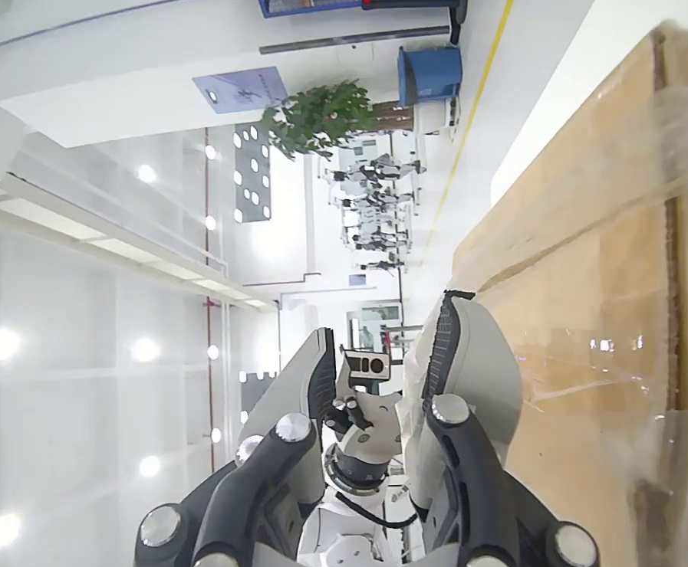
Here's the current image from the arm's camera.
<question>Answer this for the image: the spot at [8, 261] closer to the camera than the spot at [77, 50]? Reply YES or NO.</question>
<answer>NO</answer>
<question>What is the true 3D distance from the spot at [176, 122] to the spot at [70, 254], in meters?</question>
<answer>about 2.25 metres</answer>
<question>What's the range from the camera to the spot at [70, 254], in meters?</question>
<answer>about 4.51 metres</answer>
